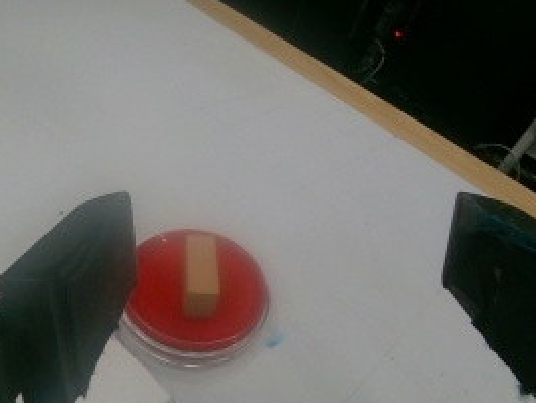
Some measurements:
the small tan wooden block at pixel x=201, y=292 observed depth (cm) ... 20.0
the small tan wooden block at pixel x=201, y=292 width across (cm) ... 1.6
